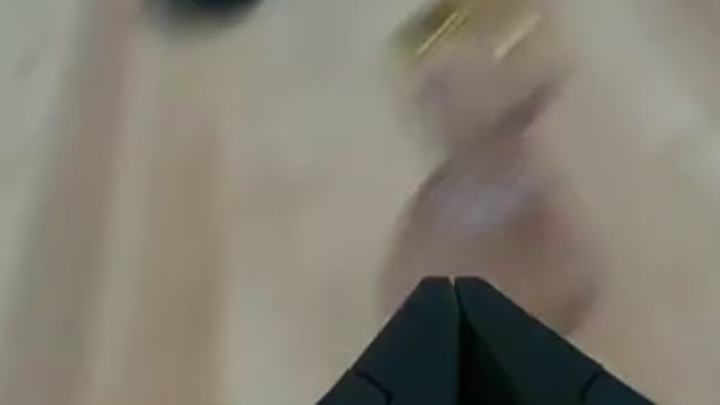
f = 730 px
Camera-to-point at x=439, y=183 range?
Roughly 294 millimetres.
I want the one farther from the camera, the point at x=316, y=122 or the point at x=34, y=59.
the point at x=34, y=59
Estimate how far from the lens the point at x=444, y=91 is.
Its depth is about 331 millimetres.
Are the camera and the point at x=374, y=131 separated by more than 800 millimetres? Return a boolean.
False
